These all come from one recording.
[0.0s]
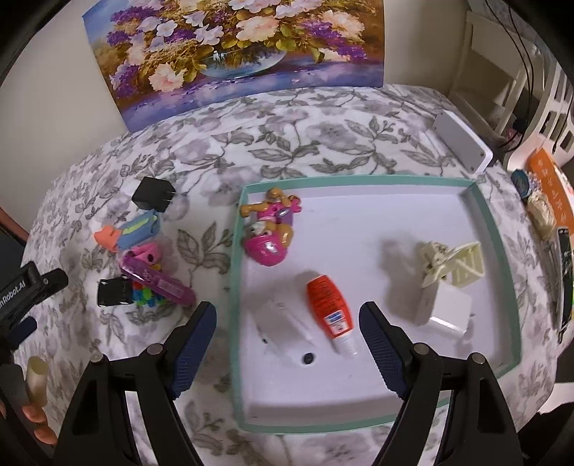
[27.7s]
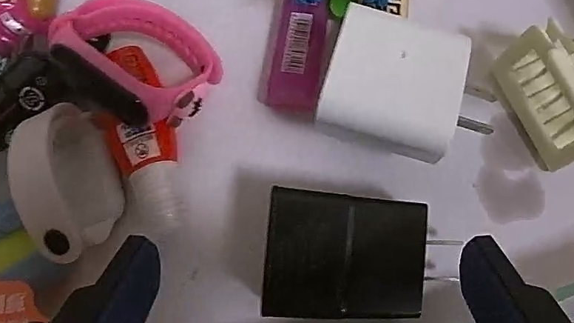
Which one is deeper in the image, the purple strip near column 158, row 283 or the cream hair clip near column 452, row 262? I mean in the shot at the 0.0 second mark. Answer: The purple strip.
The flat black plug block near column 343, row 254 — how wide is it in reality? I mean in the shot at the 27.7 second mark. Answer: 5.0 cm.
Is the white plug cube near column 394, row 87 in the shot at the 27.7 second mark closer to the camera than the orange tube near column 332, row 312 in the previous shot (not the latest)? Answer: Yes.
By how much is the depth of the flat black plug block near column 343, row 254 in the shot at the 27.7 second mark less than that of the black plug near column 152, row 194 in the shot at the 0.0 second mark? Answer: 11.0 cm.
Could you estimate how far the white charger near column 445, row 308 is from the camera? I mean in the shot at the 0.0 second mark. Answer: 13.4 cm.
